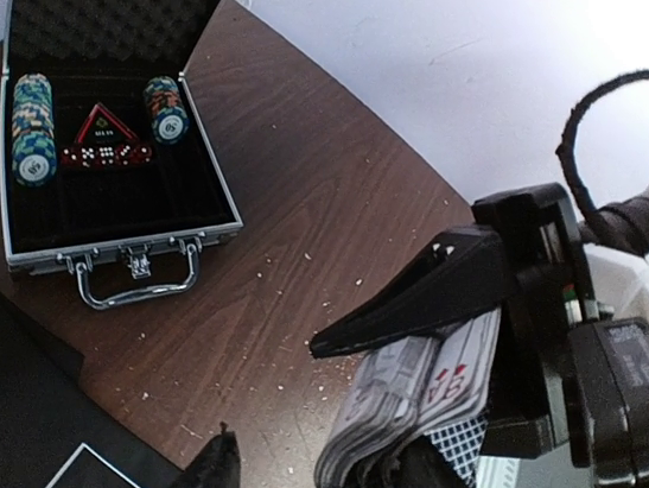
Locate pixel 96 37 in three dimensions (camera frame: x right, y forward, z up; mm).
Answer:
(-223, 314, 205)

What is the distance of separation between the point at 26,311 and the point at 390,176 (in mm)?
521

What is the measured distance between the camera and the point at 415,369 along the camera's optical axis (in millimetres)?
104

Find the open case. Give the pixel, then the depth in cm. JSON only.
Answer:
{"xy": [114, 207], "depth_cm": 31.2}

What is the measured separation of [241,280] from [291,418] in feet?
0.434

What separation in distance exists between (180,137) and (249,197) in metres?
0.099

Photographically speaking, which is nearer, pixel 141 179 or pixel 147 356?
pixel 147 356

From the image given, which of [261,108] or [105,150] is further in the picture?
[261,108]

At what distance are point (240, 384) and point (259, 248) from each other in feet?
0.456

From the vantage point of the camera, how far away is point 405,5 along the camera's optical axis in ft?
2.038

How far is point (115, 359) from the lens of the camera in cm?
26.1

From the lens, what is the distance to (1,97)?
0.870ft

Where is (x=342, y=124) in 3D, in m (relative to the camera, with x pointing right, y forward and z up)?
(0.029, 0.617, 0.191)

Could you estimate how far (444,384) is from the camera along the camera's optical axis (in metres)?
0.094

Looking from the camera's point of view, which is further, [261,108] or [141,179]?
[261,108]

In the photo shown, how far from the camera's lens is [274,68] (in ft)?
1.961

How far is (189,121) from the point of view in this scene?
39.2cm

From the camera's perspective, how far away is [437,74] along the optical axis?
0.668m
